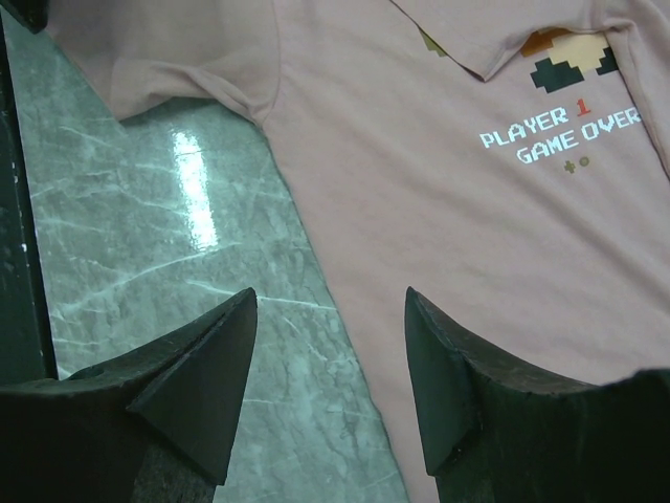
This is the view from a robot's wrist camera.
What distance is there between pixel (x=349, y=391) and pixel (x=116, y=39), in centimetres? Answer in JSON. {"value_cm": 32.7}
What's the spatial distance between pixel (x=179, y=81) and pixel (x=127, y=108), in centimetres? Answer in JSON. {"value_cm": 4.4}
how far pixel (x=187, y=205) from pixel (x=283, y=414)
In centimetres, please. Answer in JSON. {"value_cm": 17.2}
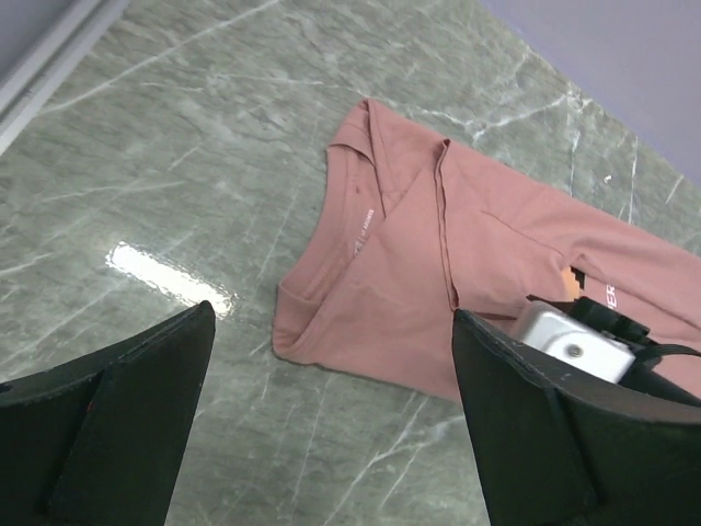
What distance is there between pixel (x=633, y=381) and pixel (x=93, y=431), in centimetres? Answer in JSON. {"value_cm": 26.1}
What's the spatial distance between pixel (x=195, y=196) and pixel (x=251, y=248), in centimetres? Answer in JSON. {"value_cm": 5.7}
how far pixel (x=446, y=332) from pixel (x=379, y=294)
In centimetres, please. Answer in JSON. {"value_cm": 7.4}
